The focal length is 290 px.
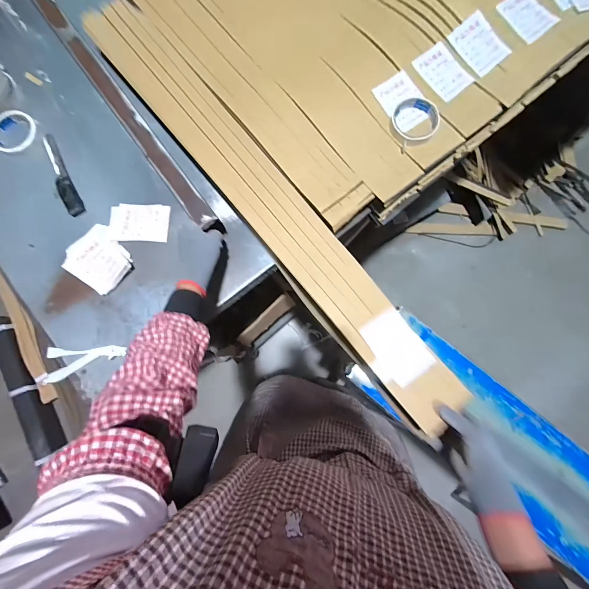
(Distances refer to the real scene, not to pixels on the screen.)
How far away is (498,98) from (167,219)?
0.670 meters

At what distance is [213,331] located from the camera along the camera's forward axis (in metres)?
1.046

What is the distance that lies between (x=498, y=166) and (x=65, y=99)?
5.254ft

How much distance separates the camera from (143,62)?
55.5 centimetres

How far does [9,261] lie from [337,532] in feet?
2.429

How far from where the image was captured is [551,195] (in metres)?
1.331

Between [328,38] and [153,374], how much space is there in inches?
26.53

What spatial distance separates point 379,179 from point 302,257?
20.1 cm

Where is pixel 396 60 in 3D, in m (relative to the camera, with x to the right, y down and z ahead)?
(0.195, -0.447, 0.549)

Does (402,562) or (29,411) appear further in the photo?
(29,411)

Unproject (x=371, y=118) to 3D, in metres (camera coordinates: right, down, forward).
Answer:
(0.144, -0.330, 0.537)

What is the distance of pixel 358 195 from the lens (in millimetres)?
515

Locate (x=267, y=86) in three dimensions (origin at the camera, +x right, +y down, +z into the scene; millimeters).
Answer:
(-51, -400, 553)

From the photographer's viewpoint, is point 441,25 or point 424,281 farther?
point 424,281

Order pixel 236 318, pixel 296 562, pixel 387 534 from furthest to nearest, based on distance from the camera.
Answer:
pixel 236 318, pixel 387 534, pixel 296 562

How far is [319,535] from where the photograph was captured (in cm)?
20.0

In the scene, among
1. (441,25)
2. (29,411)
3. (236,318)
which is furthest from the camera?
(29,411)

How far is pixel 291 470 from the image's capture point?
10.03 inches

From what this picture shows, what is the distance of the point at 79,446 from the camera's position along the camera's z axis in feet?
0.743

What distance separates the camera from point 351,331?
0.479 m

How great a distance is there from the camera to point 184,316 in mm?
397

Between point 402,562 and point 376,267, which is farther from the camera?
point 376,267

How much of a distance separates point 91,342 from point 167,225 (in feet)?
0.882
